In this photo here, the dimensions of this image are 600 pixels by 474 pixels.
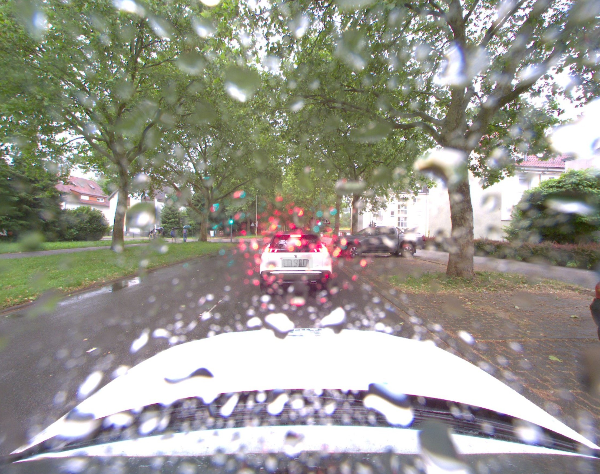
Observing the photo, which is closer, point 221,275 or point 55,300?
point 55,300

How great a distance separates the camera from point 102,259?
1099 cm

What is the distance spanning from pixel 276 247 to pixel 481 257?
1302 centimetres

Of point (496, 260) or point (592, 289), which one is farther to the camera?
point (496, 260)

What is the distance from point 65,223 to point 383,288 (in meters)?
34.4

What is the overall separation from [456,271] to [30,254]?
18430mm

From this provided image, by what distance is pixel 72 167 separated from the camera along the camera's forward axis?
666 inches

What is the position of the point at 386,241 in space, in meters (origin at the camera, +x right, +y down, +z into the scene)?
(4.98, 0.24, 15.25)

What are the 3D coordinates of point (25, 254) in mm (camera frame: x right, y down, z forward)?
(-13800, 834, 12998)

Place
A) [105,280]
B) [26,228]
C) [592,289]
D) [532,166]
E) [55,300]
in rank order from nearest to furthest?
[592,289] < [55,300] < [105,280] < [532,166] < [26,228]

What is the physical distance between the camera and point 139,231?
1962 inches

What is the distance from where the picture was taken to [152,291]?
6.52 m

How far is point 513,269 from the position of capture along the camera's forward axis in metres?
9.84

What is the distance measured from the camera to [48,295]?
5945mm

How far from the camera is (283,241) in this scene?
241 inches

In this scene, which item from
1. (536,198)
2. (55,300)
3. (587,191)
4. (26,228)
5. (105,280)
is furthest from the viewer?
(26,228)

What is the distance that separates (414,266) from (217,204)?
51.5 metres

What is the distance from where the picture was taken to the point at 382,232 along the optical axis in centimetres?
1528

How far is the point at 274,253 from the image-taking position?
609 centimetres

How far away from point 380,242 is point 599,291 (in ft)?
39.3

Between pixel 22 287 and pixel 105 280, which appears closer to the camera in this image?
pixel 22 287

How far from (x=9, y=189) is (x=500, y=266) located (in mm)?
36273

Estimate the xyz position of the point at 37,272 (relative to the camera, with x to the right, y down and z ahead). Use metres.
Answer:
(-8.02, 1.06, 7.92)
